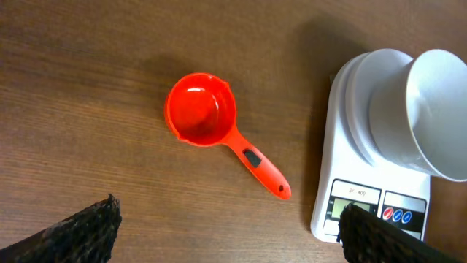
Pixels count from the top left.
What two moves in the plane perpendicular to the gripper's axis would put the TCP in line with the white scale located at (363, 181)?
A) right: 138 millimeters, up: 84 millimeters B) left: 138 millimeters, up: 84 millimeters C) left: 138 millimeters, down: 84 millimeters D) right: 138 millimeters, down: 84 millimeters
D

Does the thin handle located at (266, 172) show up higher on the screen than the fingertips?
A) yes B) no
A

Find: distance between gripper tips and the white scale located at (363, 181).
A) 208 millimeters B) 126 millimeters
A

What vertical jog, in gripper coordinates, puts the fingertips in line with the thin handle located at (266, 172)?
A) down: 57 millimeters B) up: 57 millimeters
A

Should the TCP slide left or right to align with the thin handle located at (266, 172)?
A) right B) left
A

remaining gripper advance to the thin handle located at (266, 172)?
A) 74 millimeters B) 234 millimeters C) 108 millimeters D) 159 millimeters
C

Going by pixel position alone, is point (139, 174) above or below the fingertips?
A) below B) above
B

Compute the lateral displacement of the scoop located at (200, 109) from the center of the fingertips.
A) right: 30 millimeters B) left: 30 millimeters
B

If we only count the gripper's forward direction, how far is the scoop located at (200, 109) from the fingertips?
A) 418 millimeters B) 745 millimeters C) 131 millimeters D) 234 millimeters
C

